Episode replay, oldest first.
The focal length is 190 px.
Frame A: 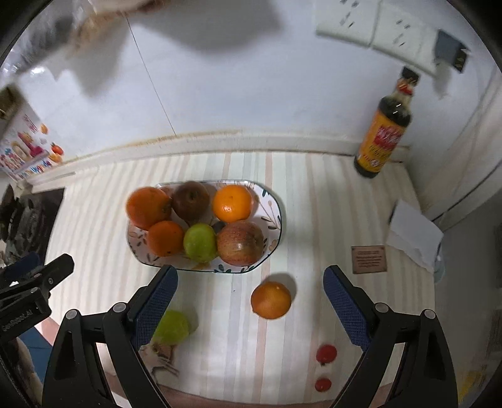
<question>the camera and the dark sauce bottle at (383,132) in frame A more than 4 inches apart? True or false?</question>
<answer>true</answer>
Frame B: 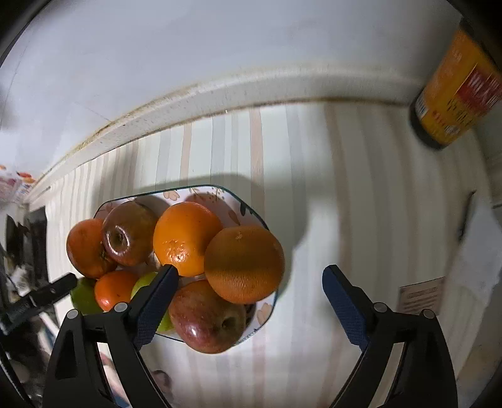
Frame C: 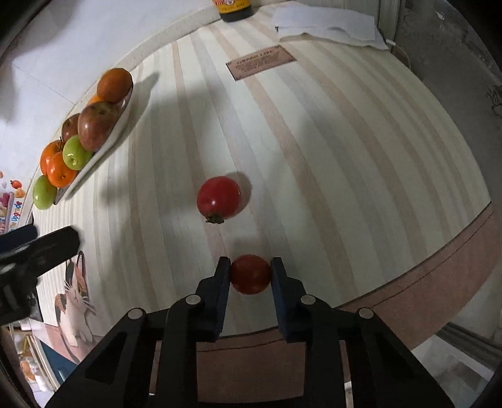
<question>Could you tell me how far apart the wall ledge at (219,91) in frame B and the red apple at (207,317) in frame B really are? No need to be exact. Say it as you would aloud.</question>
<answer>eight inches</answer>
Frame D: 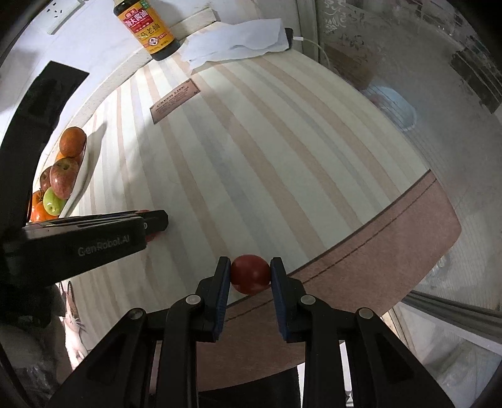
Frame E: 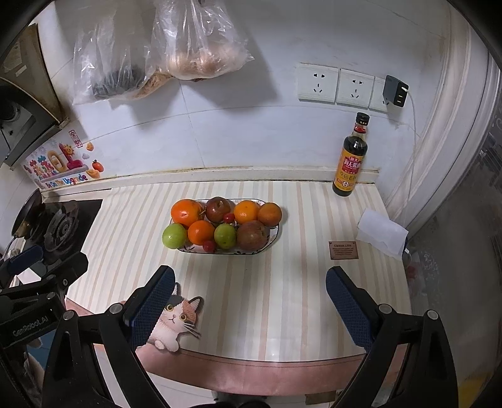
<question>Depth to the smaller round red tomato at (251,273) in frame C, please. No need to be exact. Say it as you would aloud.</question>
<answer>four inches</answer>
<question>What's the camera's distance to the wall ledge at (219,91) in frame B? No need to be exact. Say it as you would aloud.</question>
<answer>seven inches</answer>
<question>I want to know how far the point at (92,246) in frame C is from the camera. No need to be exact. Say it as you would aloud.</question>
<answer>seven inches</answer>
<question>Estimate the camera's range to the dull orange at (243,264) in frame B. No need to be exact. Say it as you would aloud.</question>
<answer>four inches</answer>
